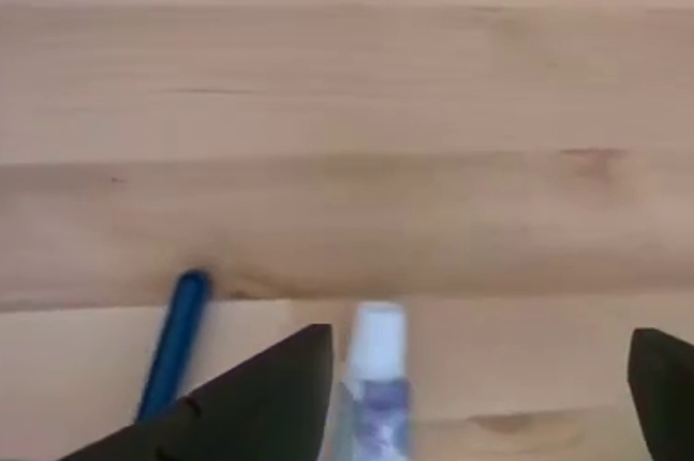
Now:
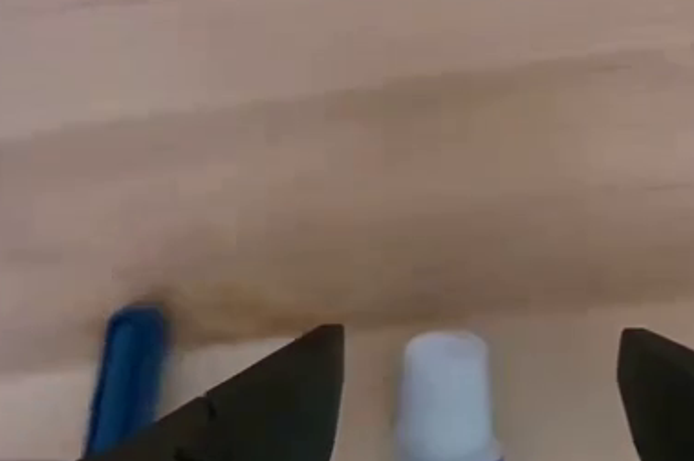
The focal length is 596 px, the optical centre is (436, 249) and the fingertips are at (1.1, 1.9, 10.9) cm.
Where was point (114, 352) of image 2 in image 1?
[181, 296]
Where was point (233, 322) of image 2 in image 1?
[252, 286]
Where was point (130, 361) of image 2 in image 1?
[190, 302]
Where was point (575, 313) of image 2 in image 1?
[457, 298]
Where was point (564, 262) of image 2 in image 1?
[453, 267]
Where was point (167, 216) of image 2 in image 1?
[218, 218]
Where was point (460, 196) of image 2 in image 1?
[394, 223]
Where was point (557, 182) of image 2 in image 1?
[451, 221]
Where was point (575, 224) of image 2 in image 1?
[460, 246]
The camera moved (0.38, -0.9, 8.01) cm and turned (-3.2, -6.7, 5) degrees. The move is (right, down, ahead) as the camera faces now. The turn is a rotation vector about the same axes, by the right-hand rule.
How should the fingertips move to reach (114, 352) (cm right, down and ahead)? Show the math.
Same point in image 1: (181, 296)
Lens distortion: small
With the camera's turn undone = (181, 296) rotated by (3.2, 6.7, -5) degrees = (264, 279)
Disparity in x = 264 − 114 = 150 px
Pixels from centre = 264 − 436 = -172 px
Depth = (focal length × move right − pixels from centre × move ahead) ÷ disparity = (596 × 0.38 − (-172) × 8.01) ÷ 150 = (226.48 − (-1377.72)) ÷ 150 = 1604.2 ÷ 150 = 10.7 cm
Right of the camera = (x − centre x) × depth ÷ focal length = (114 − 436) × 10.7 ÷ 596 = -5.8 cm
Down from the camera = (y − centre y) × depth ÷ focal length = (352 − 249) × 10.7 ÷ 596 = 1.8 cm
From the fingertips = (right, down, depth) − fingertips = (-5.8, 1.8, 10.7) − (1.1, 1.9, 10.9) = (-6.9, -0.1, -0.2) cm
Between the fingers? no
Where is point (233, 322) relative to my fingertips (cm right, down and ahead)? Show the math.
Same point in image 1: (252, 286)
Lens distortion: small
With the camera's turn undone = (252, 286) rotated by (3.2, 6.7, -5) degrees = (329, 265)
Disparity in x = 329 − 233 = 96 px
Pixels from centre = 329 − 436 = -107 px
Depth = (focal length × move right − pixels from centre × move ahead) ÷ disparity = (596 × 0.38 − (-107) × 8.01) ÷ 96 = (226.48 − (-857.07)) ÷ 96 = 1083.55 ÷ 96 = 11.3 cm
Right of the camera = (x − centre x) × depth ÷ focal length = (233 − 436) × 11.3 ÷ 596 = -3.8 cm
Down from the camera = (y − centre y) × depth ÷ focal length = (322 − 249) × 11.3 ÷ 596 = 1.4 cm
From the fingertips = (right, down, depth) − fingertips = (-3.8, 1.4, 11.3) − (1.1, 1.9, 10.9) = (-4.9, -0.5, 0.4) cm
Between the fingers? maybe
